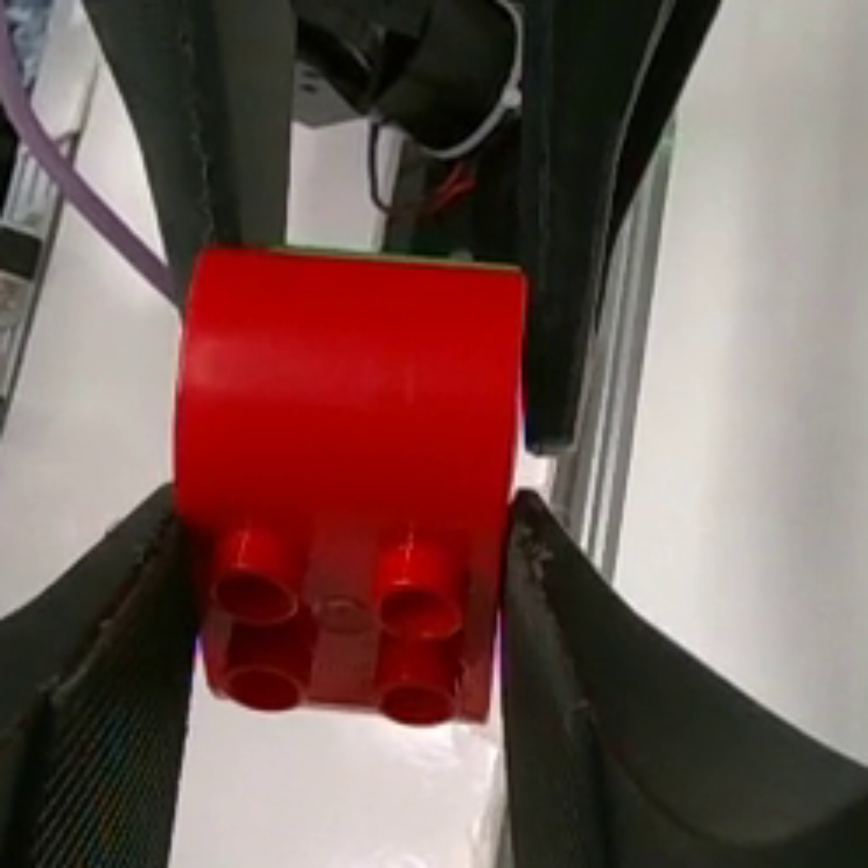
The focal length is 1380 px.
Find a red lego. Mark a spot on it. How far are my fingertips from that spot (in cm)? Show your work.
Where the fingertips would meet: at (352, 520), depth ≈ 14.9 cm
Red lego: at (351, 383), depth ≈ 12.7 cm
Forward = object depth − fingertip depth = 12.7 − 14.9 = -2.2 cm
Right of the fingertips ≈ 0.1 cm
Down from the fingertips ≈ -1.5 cm
Straight-line distance = √(forward² + right² + down²) = √((-2.2)² + 0.1² + (-1.5)²) = 2.7 cm
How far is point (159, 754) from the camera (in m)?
0.119
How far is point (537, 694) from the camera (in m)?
0.103
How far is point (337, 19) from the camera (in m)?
0.443
